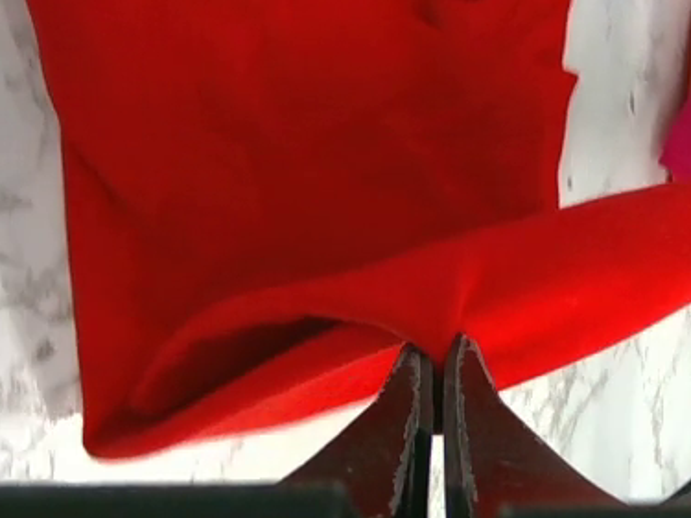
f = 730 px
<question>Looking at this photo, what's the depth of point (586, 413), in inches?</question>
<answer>19.8</answer>
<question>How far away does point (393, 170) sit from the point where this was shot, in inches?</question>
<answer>13.1</answer>
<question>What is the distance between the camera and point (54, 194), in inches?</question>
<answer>10.0</answer>
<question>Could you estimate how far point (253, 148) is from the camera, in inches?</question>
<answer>11.6</answer>
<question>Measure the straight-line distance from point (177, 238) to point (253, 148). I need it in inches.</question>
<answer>1.8</answer>
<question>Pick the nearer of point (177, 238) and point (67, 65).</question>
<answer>point (67, 65)</answer>
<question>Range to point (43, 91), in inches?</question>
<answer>9.7</answer>
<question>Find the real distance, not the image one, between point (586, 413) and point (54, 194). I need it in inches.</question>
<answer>15.3</answer>
